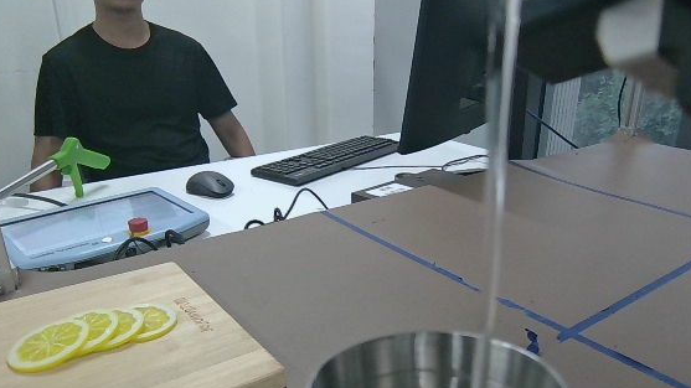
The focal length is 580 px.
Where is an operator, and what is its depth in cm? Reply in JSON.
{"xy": [125, 84], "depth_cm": 159.9}
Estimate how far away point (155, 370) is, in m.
0.425
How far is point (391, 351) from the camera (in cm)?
14.9
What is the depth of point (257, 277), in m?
0.609
